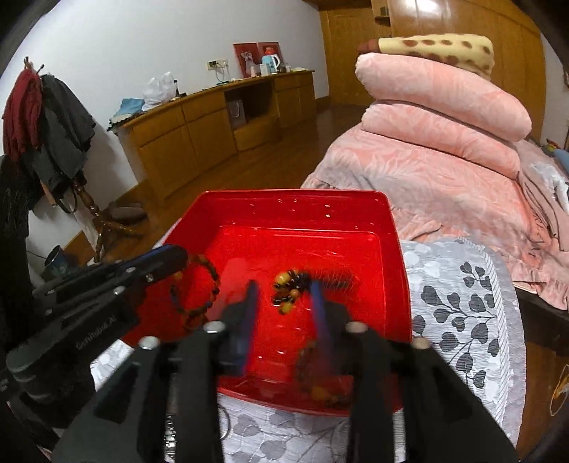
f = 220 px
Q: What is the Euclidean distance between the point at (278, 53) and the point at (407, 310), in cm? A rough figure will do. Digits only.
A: 304
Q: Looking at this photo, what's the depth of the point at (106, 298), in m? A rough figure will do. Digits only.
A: 0.07
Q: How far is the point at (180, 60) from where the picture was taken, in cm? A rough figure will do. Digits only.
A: 129
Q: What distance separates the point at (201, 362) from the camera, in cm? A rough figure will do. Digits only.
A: 6
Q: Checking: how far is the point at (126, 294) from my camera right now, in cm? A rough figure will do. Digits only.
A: 8
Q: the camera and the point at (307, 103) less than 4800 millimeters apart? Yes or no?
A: yes
